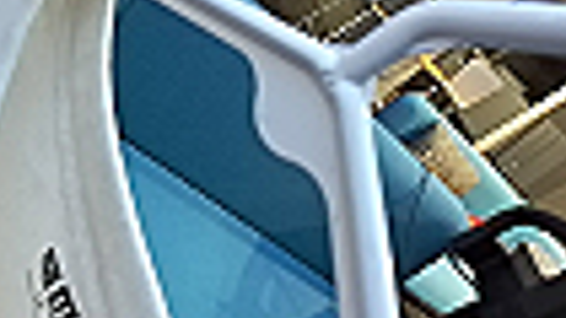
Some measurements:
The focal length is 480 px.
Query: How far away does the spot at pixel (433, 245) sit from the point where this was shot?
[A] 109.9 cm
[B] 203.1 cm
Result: A
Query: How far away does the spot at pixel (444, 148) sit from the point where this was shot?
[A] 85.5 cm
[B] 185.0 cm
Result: B
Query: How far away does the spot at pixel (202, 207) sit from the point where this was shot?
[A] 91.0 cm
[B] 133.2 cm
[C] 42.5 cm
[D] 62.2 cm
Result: A
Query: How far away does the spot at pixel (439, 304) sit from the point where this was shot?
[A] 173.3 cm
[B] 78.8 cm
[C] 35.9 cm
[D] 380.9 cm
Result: A
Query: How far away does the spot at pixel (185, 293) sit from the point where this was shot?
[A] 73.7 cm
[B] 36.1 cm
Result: A
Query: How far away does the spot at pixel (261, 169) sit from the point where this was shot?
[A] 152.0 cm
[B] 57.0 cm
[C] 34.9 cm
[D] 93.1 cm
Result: D
